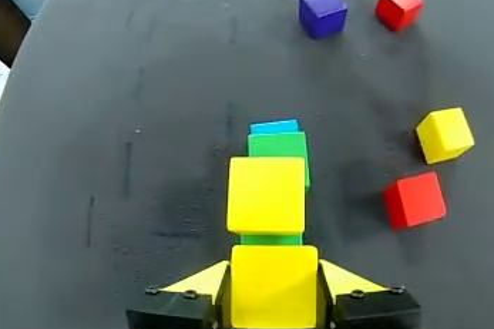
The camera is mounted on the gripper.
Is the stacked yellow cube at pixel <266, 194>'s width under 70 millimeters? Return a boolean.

true

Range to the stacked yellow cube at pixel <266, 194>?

about 123 millimeters

